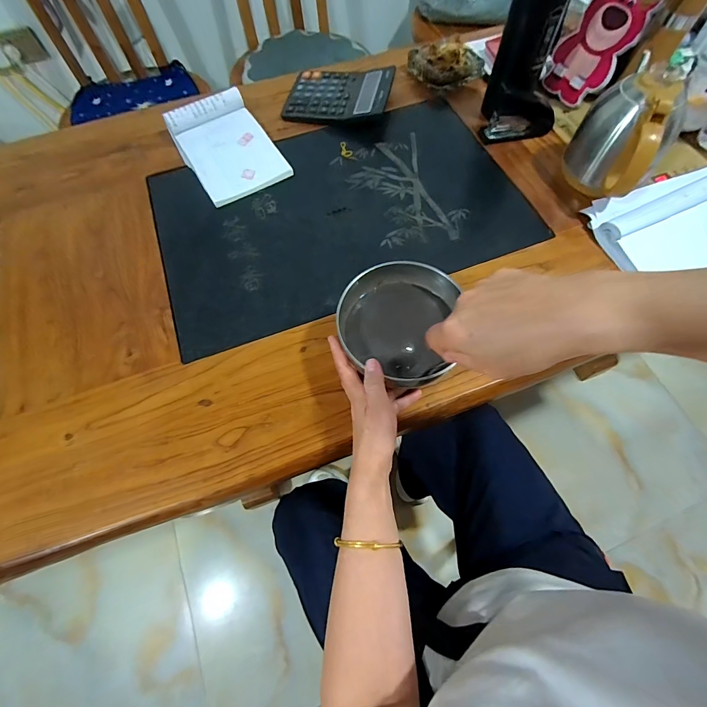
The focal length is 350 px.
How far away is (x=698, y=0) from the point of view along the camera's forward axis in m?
0.541

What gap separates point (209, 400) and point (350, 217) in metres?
0.380

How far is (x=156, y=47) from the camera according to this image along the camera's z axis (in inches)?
44.22

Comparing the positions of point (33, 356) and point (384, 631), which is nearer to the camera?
point (384, 631)

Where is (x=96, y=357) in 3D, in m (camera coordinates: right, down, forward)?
(-0.362, 0.006, 0.498)

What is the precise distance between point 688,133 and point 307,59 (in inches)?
44.70

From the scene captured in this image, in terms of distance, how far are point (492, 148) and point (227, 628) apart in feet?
4.258

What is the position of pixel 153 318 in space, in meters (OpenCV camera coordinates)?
(-0.292, -0.051, 0.518)

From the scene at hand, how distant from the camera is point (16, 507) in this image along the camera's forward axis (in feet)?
1.376

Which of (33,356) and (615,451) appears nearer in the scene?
(33,356)

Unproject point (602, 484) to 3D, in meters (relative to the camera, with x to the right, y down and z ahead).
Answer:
(0.767, 0.404, 1.089)

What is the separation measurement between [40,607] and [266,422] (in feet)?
3.603

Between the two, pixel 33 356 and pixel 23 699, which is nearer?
pixel 33 356

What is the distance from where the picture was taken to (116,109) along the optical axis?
1143mm

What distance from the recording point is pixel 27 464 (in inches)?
17.16

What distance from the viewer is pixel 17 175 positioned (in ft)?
2.179

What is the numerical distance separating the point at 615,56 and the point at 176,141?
0.809m

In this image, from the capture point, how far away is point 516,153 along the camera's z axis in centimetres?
65.0

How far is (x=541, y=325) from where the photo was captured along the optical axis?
8.69 inches

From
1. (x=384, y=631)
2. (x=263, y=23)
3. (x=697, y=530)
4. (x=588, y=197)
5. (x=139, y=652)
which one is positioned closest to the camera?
(x=384, y=631)

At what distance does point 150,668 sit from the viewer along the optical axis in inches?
35.97

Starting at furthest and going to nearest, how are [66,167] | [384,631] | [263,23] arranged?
[263,23], [66,167], [384,631]

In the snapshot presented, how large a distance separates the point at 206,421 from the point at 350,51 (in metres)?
1.379
